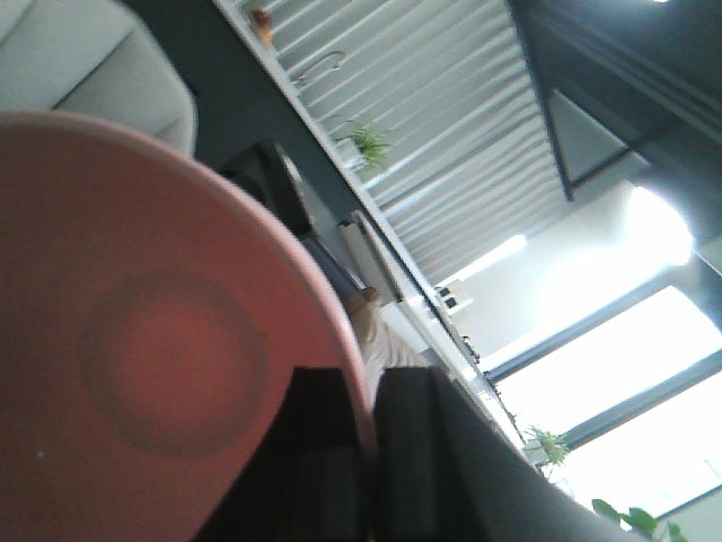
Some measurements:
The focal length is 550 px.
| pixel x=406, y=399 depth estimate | 11 centimeters |
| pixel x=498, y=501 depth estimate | 8 centimeters |
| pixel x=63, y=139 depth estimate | 12 centimeters |
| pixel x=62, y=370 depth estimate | 17 centimeters |
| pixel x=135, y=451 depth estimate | 17 centimeters |
